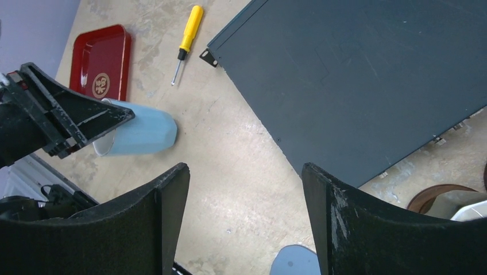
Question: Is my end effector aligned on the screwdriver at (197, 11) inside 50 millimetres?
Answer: No.

